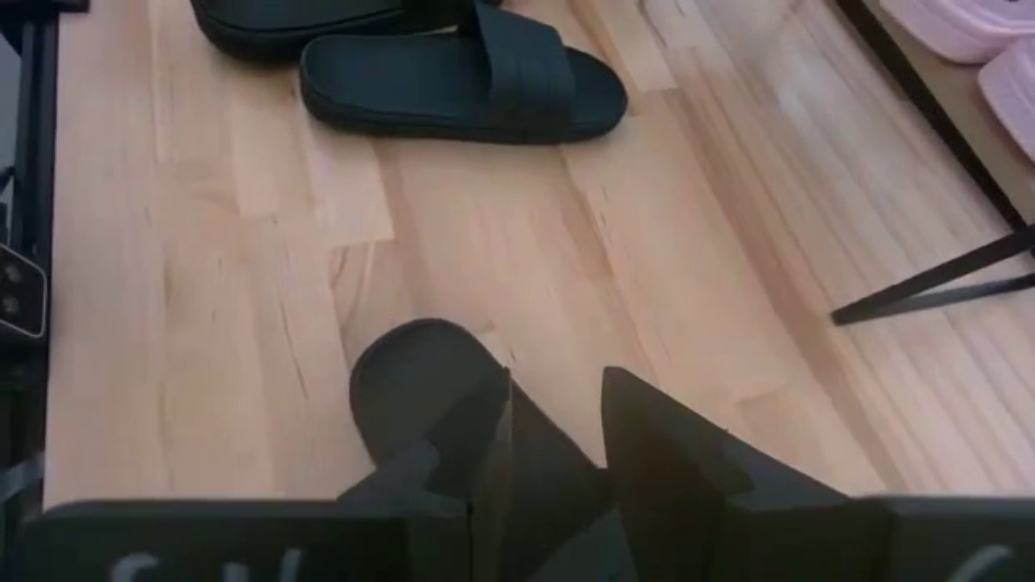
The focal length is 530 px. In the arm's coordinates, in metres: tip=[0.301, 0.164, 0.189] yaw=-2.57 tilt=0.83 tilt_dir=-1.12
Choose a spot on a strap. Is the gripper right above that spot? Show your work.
Strap: pixel (529, 71)
Where the gripper would land: (488, 494)
Error right in the image ≈ 0.017 m
Error up in the image ≈ 0.267 m
Image right, in the arm's axes = (cos(yaw), sin(yaw)) = (cos(-2.57), sin(-2.57)) = (-0.841, -0.541)
Image up, in the arm's axes = (-sin(yaw), cos(yaw)) = (0.541, -0.841)
Move = error right · image right + error up · image up = 0.017 · (-0.841, -0.541) + 0.267 · (0.541, -0.841) = (0.130, -0.234) m
New position = tip + move = (0.301, 0.164) + (0.130, -0.234) = (0.431, -0.070) m
Length of the move = √(0.130² + (-0.234)²) = 0.268 m
Lined up (within 0.02 m)? 0.268 ≥ 0.02, so no
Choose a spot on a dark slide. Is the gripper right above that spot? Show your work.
Dark slide: pixel (426, 369)
Where the gripper would land: (488, 494)
Error right in the image ≈ -0.038 m
Error up in the image ≈ 0.061 m
Image right, in the arm's axes = (cos(yaw), sin(yaw)) = (cos(-2.57), sin(-2.57)) = (-0.841, -0.541)
Image up, in the arm's axes = (-sin(yaw), cos(yaw)) = (0.541, -0.841)
Move = error right · image right + error up · image up = -0.038 · (-0.841, -0.541) + 0.061 · (0.541, -0.841) = (0.065, -0.031) m
New position = tip + move = (0.301, 0.164) + (0.065, -0.031) = (0.366, 0.133) m
Length of the move = √(0.065² + (-0.031)²) = 0.072 m
Lined up (within 0.02 m)? 0.072 ≥ 0.02, so no
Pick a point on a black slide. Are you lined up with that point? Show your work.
Black slide: pixel (479, 83)
Where the gripper would land: (488, 494)
Error right in the image ≈ -0.015 m
Error up in the image ≈ 0.281 m
Image right, in the arm's axes = (cos(yaw), sin(yaw)) = (cos(-2.57), sin(-2.57)) = (-0.841, -0.541)
Image up, in the arm's axes = (-sin(yaw), cos(yaw)) = (0.541, -0.841)
Move = error right · image right + error up · image up = -0.015 · (-0.841, -0.541) + 0.281 · (0.541, -0.841) = (0.165, -0.228) m
New position = tip + move = (0.301, 0.164) + (0.165, -0.228) = (0.466, -0.064) m
Length of the move = √(0.165² + (-0.228)²) = 0.281 m
Lined up (within 0.02 m)? 0.281 ≥ 0.02, so no
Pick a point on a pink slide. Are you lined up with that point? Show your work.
Pink slide: pixel (967, 29)
Where the gripper would land: (488, 494)
Error right in the image ≈ 0.241 m
Error up in the image ≈ 0.222 m
Image right, in the arm's axes = (cos(yaw), sin(yaw)) = (cos(-2.57), sin(-2.57)) = (-0.841, -0.541)
Image up, in the arm's axes = (-sin(yaw), cos(yaw)) = (0.541, -0.841)
Move = error right · image right + error up · image up = 0.241 · (-0.841, -0.541) + 0.222 · (0.541, -0.841) = (-0.083, -0.317) m
New position = tip + move = (0.301, 0.164) + (-0.083, -0.317) = (0.218, -0.153) m
Length of the move = √((-0.083)² + (-0.317)²) = 0.328 m
Lined up (within 0.02 m)? 0.328 ≥ 0.02, so no
